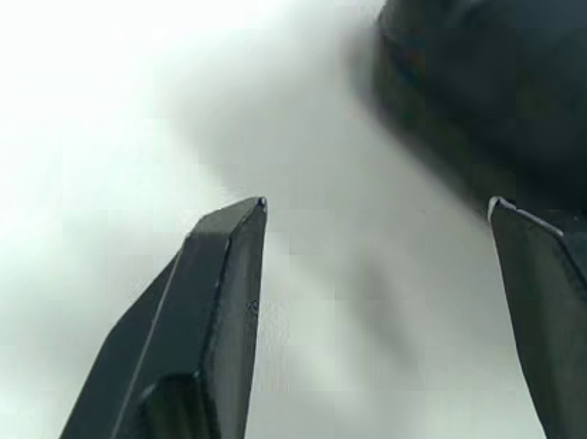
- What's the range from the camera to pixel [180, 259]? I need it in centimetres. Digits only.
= 7.5
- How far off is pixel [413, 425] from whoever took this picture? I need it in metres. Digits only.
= 0.132
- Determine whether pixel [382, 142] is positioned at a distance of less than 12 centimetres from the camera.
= nope
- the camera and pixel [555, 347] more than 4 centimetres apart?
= yep
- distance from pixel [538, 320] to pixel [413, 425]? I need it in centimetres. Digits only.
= 6.4
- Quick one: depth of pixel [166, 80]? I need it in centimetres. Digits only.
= 18.7
